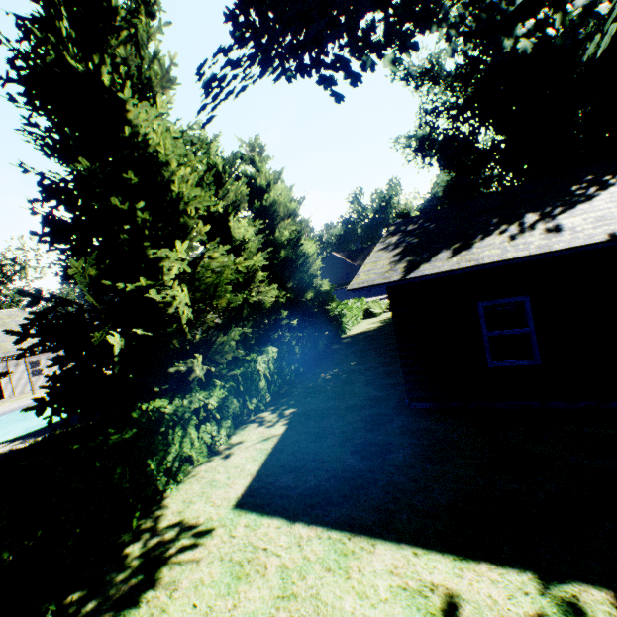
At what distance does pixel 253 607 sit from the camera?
158 inches

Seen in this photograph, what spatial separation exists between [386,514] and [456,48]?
10.0m

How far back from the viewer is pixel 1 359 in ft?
84.8

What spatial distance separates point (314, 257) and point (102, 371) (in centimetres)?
1685

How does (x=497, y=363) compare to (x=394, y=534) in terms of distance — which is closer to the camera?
(x=394, y=534)

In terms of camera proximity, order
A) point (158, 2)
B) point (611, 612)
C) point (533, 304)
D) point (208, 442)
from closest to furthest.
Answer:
point (611, 612) < point (533, 304) < point (208, 442) < point (158, 2)

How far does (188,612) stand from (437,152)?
29.7m

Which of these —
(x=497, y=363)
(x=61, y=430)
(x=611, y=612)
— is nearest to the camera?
(x=611, y=612)

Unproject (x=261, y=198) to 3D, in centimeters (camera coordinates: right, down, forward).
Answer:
(-291, -688, 1972)

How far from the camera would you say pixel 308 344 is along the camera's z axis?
16053 millimetres

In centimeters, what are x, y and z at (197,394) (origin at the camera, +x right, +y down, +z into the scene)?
(-289, 224, 827)

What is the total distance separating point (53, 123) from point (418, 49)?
1065 cm

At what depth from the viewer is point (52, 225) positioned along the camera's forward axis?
28.0 feet

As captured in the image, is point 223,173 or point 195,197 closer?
point 195,197

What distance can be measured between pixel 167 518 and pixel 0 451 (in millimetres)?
11366

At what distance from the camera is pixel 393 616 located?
3.57 metres

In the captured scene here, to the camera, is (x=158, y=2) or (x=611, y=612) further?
(x=158, y=2)

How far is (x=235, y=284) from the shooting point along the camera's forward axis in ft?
48.9

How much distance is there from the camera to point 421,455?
21.4 ft

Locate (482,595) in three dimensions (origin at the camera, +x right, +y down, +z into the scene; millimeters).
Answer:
(1959, 3225, 3600)

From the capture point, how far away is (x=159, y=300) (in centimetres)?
843

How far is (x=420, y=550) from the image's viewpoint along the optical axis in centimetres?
434

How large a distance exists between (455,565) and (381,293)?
62181mm
